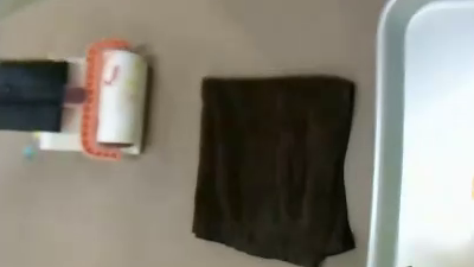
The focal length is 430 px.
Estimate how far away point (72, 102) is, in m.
0.452
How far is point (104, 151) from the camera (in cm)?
46.3
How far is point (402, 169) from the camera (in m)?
0.333
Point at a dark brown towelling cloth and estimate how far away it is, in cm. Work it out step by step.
Location: (275, 134)
Opposite edges: (273, 78), (273, 258)
Span in pixels = 258 − 78 = 180 px
Actual span ≈ 16.6 cm
Depth = focal length × actual span / span in pixels = 430 × 16.6 / 180 = 39.7 cm
